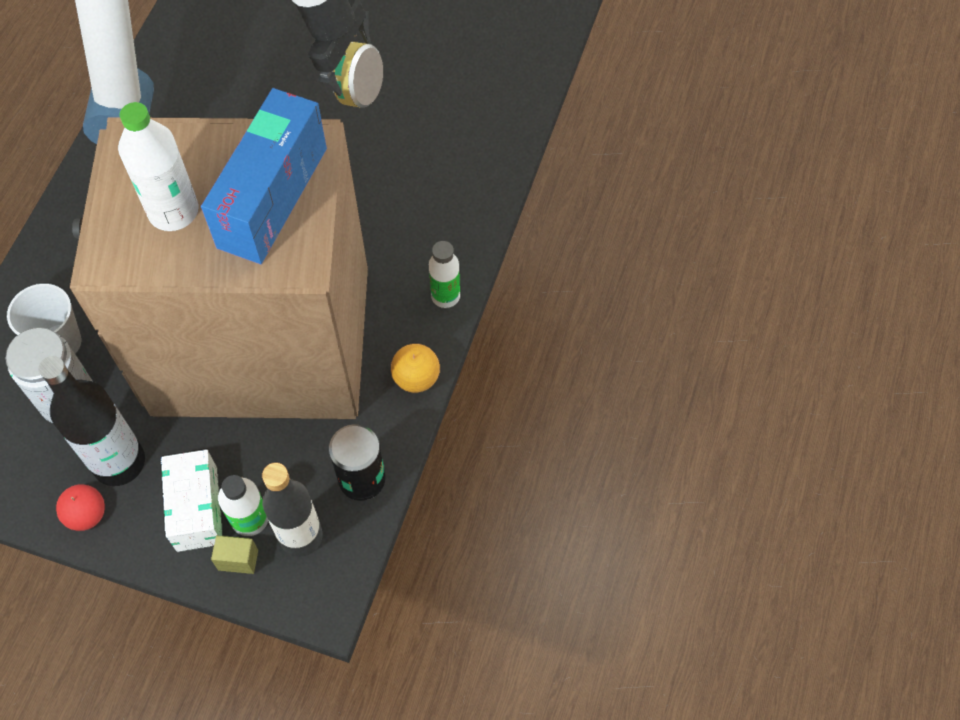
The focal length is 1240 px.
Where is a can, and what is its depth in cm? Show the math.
Position in the image: (359, 75)
Edges: (352, 105), (362, 43)
Span in the image = √((362 − 352)² + (105 − 43)²) = 63 px
Real span ≈ 8.3 cm
Depth = focal length × real span ÷ span in the image = 1240 × 8.3 ÷ 63 = 163.4 cm
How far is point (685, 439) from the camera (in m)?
2.47
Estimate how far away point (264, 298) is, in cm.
146.5
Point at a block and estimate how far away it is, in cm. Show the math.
Position in the image: (234, 554)
Edges: (213, 552), (256, 556)
Span in the image = √((256 − 213)² + (556 − 552)²) = 43 px
Real span ≈ 5.7 cm
Depth = focal length × real span ÷ span in the image = 1240 × 5.7 ÷ 43 = 164.4 cm
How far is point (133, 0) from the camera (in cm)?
298.9
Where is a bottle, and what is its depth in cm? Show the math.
Position in the image: (290, 512)
Edges: (268, 519), (310, 499)
Span in the image = √((310 − 268)² + (519 − 499)²) = 47 px
Real span ≈ 5.8 cm
Depth = focal length × real span ÷ span in the image = 1240 × 5.8 ÷ 47 = 153.0 cm
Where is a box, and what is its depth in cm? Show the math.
Position in the image: (265, 176)
Edges: (222, 250), (307, 99)
Span in the image = √((307 − 222)² + (250 − 99)²) = 173 px
Real span ≈ 20.4 cm
Depth = focal length × real span ÷ span in the image = 1240 × 20.4 ÷ 173 = 146.2 cm
